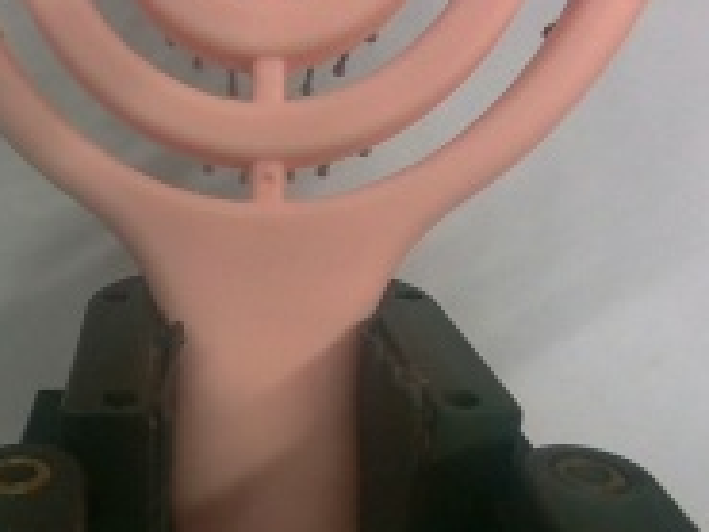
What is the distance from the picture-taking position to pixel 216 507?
0.080 metres

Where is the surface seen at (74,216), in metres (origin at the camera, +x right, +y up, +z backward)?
(-0.049, 0.009, -0.140)

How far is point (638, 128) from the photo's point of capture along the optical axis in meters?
0.159

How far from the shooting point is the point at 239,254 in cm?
7.7

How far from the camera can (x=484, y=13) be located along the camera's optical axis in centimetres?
7.9

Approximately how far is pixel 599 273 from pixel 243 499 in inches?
3.57

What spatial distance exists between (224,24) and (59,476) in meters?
0.042

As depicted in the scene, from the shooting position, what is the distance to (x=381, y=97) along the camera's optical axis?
77 millimetres

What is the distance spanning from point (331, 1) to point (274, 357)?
0.033 metres

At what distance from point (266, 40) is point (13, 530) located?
4.7 cm

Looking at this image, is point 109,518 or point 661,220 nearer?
point 109,518

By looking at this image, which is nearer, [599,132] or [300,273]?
[300,273]

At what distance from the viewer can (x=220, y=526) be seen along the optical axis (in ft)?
0.263

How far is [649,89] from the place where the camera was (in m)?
0.161

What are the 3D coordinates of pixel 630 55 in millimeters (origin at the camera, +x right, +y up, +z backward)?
(47, 37, -161)

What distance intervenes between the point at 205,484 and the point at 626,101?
0.111 m

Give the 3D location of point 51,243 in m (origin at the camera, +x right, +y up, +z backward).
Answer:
(-0.052, 0.004, -0.138)

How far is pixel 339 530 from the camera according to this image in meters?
0.083

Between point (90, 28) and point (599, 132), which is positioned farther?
point (599, 132)

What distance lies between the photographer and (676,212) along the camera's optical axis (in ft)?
0.514
